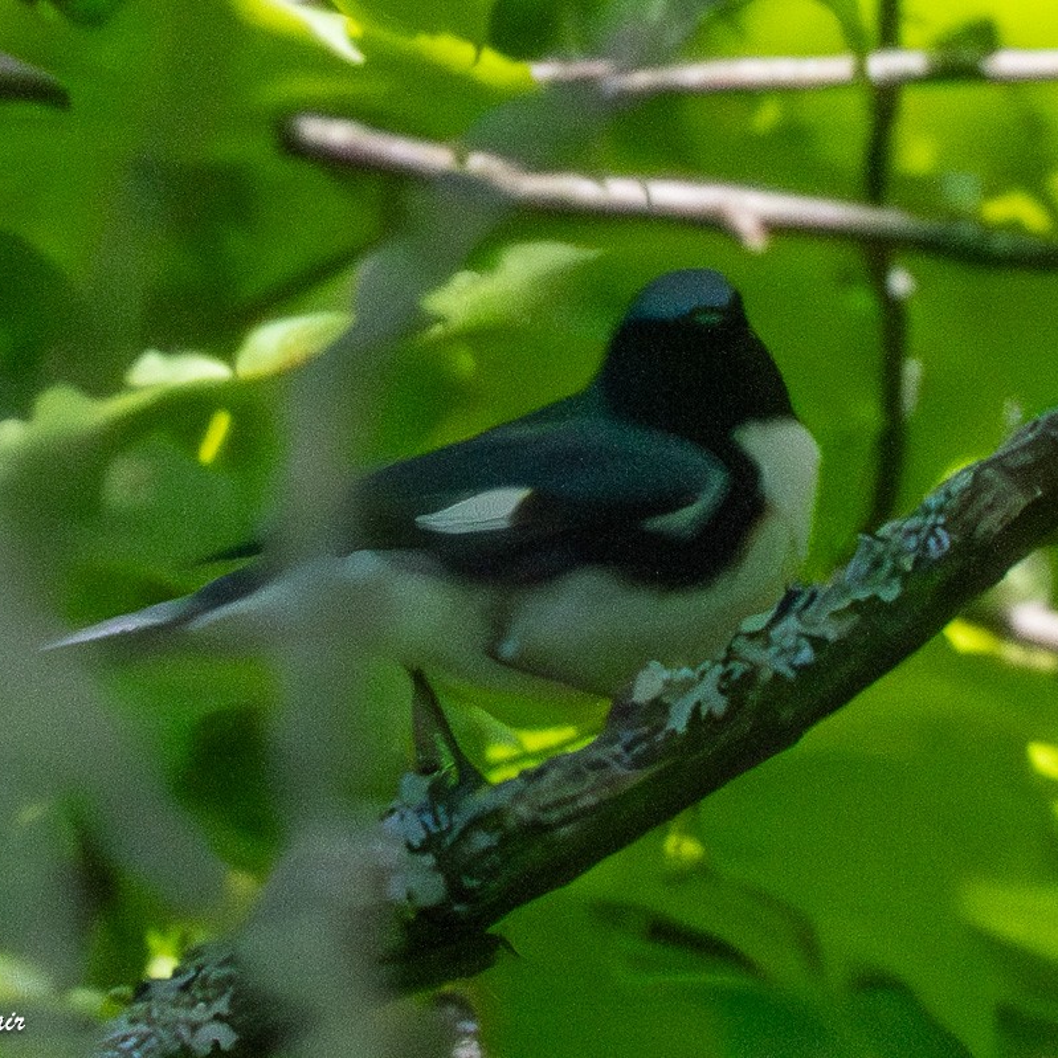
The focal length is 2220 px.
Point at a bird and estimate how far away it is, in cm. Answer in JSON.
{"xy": [566, 523], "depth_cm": 30.6}
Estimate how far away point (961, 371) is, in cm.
32.1
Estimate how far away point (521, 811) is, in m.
0.268
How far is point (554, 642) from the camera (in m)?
0.298
